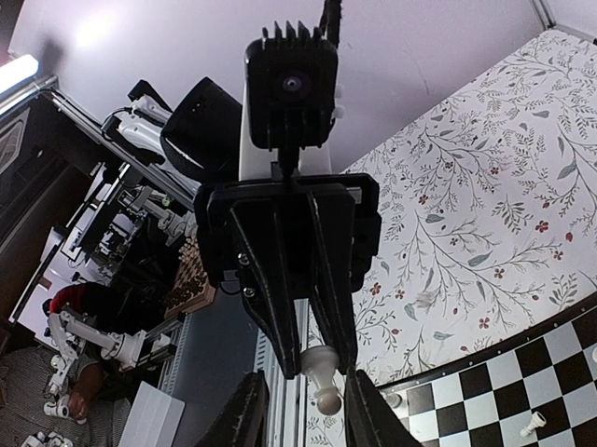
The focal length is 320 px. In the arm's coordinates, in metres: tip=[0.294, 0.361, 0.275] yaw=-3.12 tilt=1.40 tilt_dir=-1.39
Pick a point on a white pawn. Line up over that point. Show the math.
White pawn: pixel (324, 386)
Where the gripper would land: (316, 388)
Gap right in the picture ≈ 0.003 m
Gap up in the picture ≈ 0.000 m
Picture right, in the arm's axes = (cos(yaw), sin(yaw)) = (cos(-3.12), sin(-3.12)) = (-1.000, -0.022)
Picture up, in the arm's axes = (-sin(yaw), cos(yaw)) = (0.022, -1.000)
Move = gap right × picture right + gap up × picture up = 0.003 × (-1.000, -0.022) + 0.000 × (0.022, -1.000) = (-0.003, 0.000) m
Target = tip + move = (0.294, 0.361) + (-0.003, 0.000) = (0.291, 0.361) m
Length of the move = √((-0.003)² + 0.000²) = 0.003 m
Lined up to begin with (within 0.02 m)? 0.003 < 0.02, so yes
